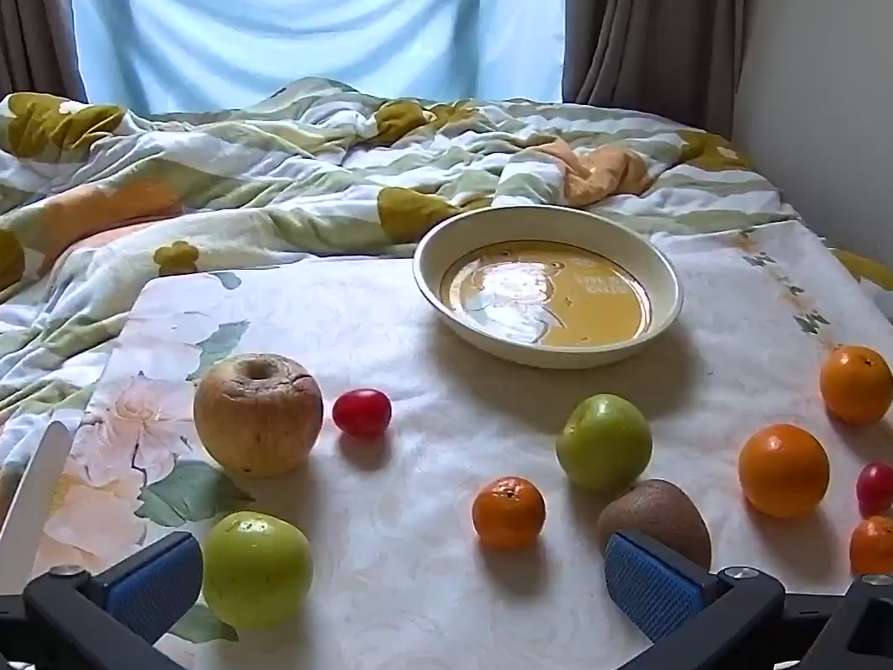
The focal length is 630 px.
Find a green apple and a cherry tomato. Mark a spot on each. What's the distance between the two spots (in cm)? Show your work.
Green apple: at (606, 435), depth ≈ 30.5 cm
Cherry tomato: at (363, 411), depth ≈ 35.1 cm
Gap in the image plane ≈ 12.5 cm
Depth gap = 35.1 − 30.5 = 4.6 cm
Total distance = √(gap in the image plane² + depth gap²) = √(12.5² + 4.6²) = 13.3 cm
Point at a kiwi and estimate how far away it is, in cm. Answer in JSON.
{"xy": [657, 510], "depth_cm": 27.2}
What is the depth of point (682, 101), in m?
1.371
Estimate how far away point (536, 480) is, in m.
0.335
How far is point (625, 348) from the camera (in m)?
0.364
